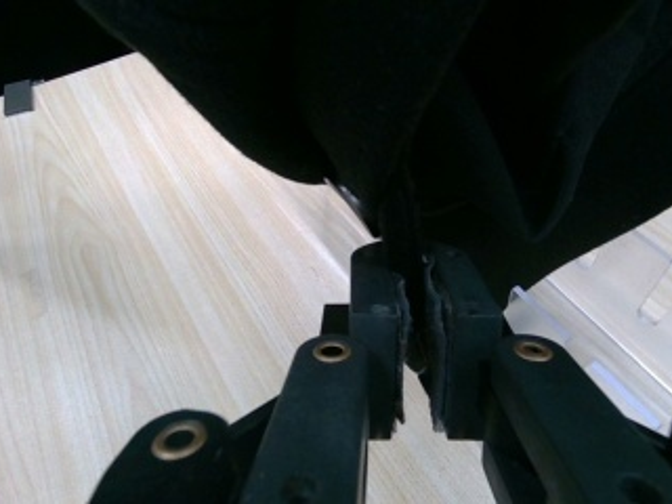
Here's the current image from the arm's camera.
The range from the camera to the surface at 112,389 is 23.8 centimetres.
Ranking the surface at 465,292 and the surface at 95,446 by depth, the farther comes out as the surface at 95,446.
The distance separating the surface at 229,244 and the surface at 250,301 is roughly 4.4 centimetres.
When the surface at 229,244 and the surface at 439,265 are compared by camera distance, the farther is the surface at 229,244.
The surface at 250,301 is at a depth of 26.4 centimetres.
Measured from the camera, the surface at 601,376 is 22.3 centimetres away.
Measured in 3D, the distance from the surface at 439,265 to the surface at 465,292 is 1.2 centimetres.
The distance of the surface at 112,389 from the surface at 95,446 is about 2.7 centimetres.
